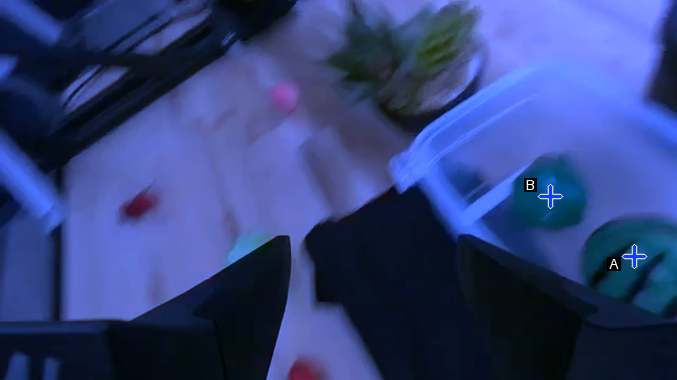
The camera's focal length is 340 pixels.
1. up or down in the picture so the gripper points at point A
Down
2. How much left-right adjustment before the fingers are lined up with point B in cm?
Right 12.6 cm
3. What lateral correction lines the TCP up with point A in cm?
Right 14.1 cm
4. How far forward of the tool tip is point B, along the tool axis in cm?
11.6 cm
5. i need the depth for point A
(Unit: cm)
17.9 cm
